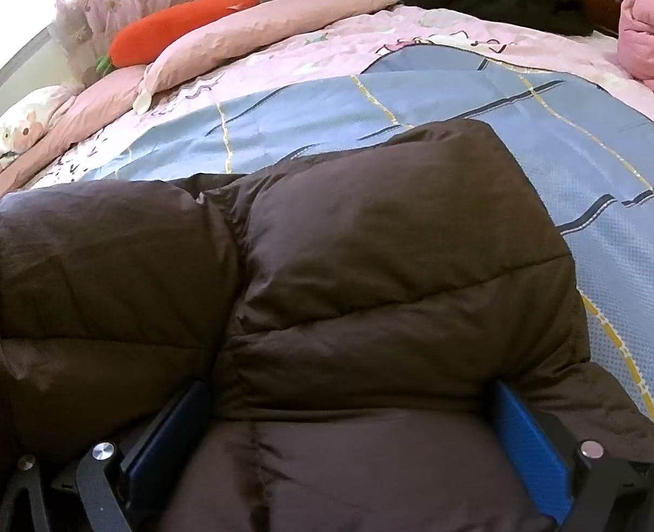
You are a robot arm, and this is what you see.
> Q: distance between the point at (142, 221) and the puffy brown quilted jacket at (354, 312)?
7.7 centimetres
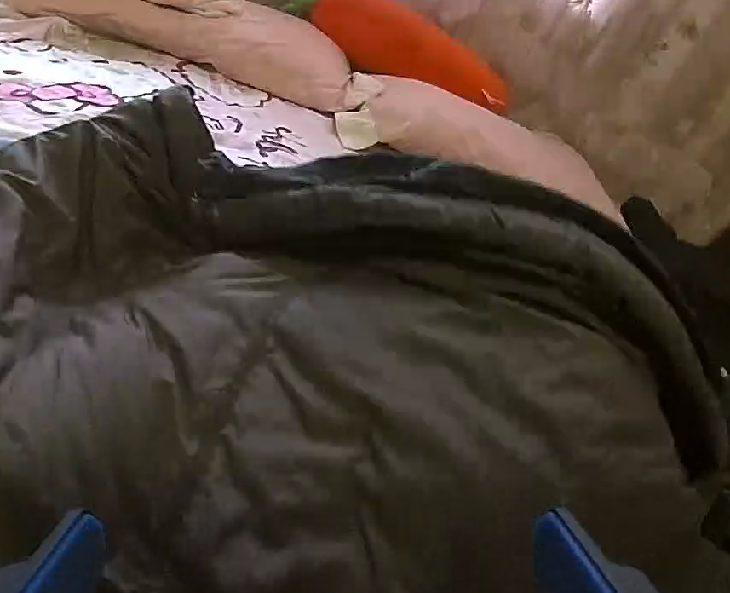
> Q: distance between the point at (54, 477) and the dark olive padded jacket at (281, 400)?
7.3 centimetres
